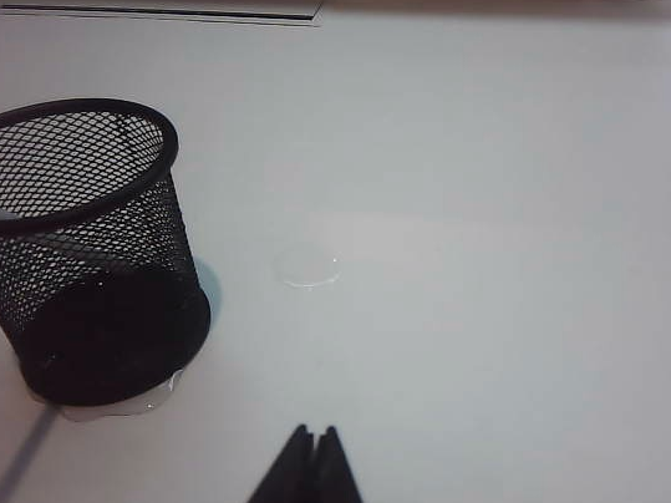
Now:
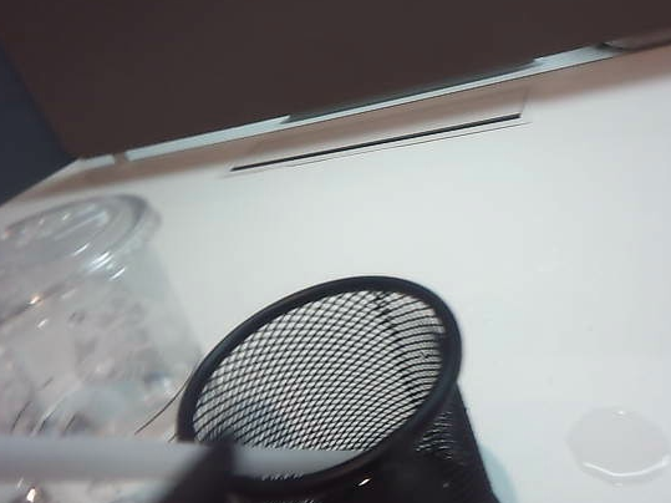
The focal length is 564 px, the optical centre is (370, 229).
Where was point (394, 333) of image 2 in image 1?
[130, 151]
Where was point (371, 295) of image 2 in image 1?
[113, 116]
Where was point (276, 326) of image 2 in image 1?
[18, 130]
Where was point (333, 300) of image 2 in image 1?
[76, 116]
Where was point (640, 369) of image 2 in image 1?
[337, 221]
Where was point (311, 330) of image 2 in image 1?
[53, 140]
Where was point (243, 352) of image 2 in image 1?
out of view
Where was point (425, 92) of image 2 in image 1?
out of view
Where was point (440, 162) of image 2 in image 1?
[228, 43]
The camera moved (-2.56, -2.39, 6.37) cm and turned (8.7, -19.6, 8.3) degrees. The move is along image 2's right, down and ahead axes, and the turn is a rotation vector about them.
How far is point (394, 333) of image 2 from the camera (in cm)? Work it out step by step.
Same point in image 1: (130, 151)
Lens distortion: small
With the camera's turn undone = (130, 151) rotated by (-8.7, 19.6, -8.3) degrees = (335, 259)
Shift in y = 259 - 333 = -74 px
Pixels from centre = 259 - 229 = 30 px
Depth = (focal length × move down - pixels from centre × move ahead) / shift = (564 × (-2.39) - 30 × 6.37) / (-74) = (-1347.96 - 191.1) / (-74) = -1539.06 / (-74) = 20.8 cm
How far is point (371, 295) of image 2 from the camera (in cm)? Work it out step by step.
Same point in image 1: (113, 116)
Lens distortion: small
With the camera's turn undone = (113, 116) rotated by (-8.7, 19.6, -8.3) degrees = (317, 231)
Shift in y = 231 - 295 = -64 px
Pixels from centre = 231 - 229 = 2 px
Depth = (focal length × move down - pixels from centre × move ahead) / shift = (564 × (-2.39) - 2 × 6.37) / (-64) = (-1347.96 - 12.74) / (-64) = -1360.7 / (-64) = 21.3 cm
